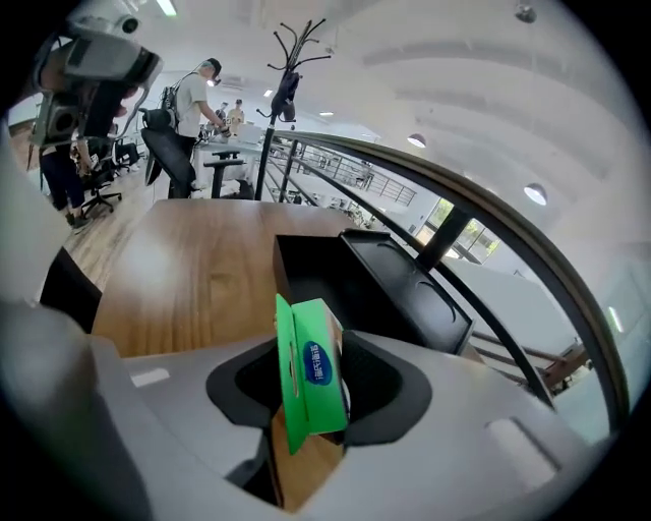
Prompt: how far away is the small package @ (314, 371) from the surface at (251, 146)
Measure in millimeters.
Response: 2150 millimeters

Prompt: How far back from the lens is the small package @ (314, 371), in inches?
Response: 3.4 inches

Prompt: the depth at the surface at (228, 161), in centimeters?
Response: 70.1 centimeters

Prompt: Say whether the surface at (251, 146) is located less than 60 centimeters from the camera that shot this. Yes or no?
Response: No

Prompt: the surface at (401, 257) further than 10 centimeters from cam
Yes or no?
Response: Yes

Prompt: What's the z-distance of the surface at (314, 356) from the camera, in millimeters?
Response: 91 millimeters

